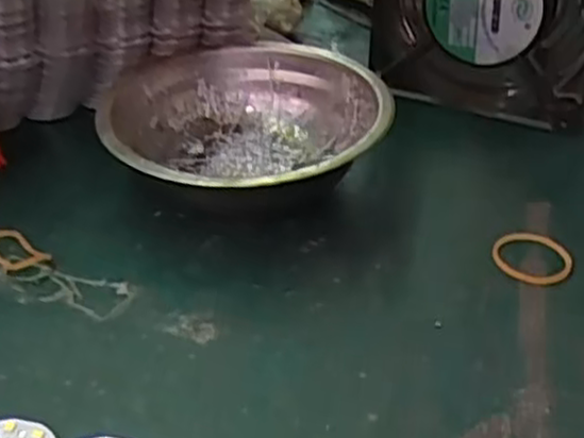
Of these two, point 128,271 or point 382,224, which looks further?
point 382,224

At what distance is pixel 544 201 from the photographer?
36.1 cm

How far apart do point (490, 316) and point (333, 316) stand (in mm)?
59

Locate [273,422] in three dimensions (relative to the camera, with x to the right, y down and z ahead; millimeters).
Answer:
(-6, 64, 247)

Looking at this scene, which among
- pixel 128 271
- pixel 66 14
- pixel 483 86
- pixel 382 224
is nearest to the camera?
pixel 128 271

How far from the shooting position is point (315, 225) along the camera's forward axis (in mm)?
335

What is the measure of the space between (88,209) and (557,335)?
202 millimetres

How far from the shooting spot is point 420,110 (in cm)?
43.9

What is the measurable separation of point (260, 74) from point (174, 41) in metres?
0.062

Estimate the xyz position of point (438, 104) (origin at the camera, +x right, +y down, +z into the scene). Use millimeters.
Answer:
(83, -65, 442)

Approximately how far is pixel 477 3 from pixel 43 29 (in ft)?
0.724

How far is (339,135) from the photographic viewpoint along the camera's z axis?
380mm

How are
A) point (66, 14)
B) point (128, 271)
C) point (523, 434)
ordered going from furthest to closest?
1. point (66, 14)
2. point (128, 271)
3. point (523, 434)

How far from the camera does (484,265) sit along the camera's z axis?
0.318m

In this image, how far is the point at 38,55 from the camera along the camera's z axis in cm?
39.5

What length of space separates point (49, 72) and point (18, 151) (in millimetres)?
44

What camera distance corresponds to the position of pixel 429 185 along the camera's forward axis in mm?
375

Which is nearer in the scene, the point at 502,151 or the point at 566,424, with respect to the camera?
the point at 566,424

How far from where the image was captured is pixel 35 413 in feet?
0.808

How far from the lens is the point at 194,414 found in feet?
0.811

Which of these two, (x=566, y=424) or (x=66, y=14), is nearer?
(x=566, y=424)

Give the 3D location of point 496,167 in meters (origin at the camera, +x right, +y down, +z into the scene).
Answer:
(0.103, -0.026, 0.393)

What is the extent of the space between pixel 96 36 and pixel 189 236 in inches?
5.53
